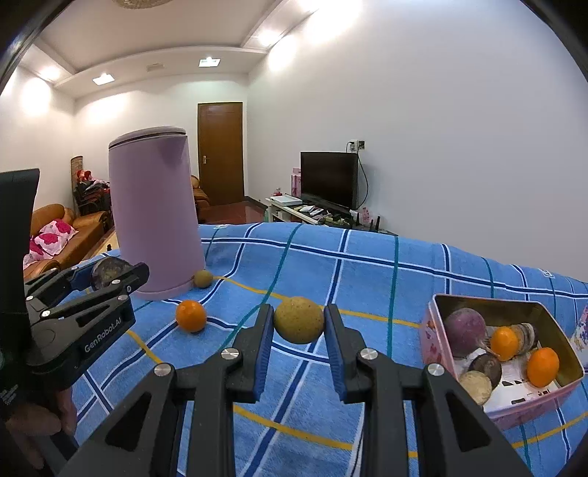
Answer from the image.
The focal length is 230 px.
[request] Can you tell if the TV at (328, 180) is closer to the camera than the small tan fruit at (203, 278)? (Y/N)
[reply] N
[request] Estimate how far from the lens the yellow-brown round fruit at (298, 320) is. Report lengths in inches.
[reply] 4.2 in or so.
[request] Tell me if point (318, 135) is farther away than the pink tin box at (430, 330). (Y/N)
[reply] Y
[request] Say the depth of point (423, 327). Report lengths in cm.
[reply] It's about 20.7 cm away.
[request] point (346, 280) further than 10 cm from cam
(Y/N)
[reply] Y
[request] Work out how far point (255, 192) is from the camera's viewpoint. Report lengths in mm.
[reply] Approximately 3954 mm.
